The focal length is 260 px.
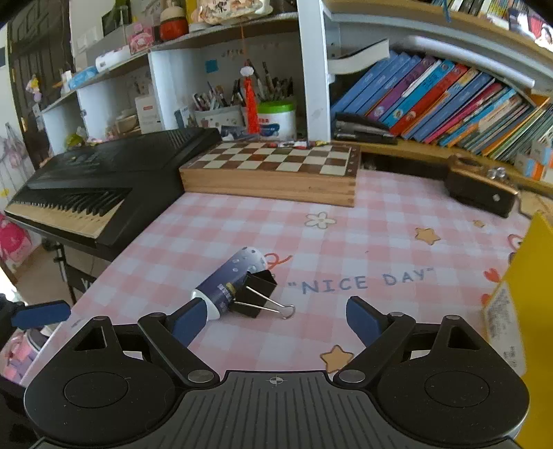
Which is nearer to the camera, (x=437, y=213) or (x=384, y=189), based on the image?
(x=437, y=213)

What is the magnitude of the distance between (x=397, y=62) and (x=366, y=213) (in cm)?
33.3

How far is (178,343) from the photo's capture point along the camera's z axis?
0.070 m

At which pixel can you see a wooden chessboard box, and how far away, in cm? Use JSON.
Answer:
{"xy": [272, 172], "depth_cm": 35.2}

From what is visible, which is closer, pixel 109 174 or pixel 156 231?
pixel 156 231

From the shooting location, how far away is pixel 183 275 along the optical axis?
0.880 ft

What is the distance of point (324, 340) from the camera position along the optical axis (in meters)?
0.197

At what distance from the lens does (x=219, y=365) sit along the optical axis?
7.23 inches

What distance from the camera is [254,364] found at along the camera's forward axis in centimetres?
18.4

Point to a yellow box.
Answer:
(528, 286)

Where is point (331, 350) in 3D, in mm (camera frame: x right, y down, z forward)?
(43, 88, 188)

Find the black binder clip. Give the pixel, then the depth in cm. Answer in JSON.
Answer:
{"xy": [259, 293], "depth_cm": 20.5}

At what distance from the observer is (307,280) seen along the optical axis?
0.250 m

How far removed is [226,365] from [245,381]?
152 mm

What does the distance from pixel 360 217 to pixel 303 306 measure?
15.9cm

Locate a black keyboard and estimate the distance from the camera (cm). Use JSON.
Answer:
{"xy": [93, 187], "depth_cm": 45.5}

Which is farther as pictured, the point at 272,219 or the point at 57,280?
the point at 57,280

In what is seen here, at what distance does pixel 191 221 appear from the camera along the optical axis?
0.352 meters

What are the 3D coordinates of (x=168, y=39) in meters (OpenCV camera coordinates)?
(-0.260, -0.473, 0.431)

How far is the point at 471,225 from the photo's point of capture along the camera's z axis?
295 mm

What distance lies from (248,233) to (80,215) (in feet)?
1.181
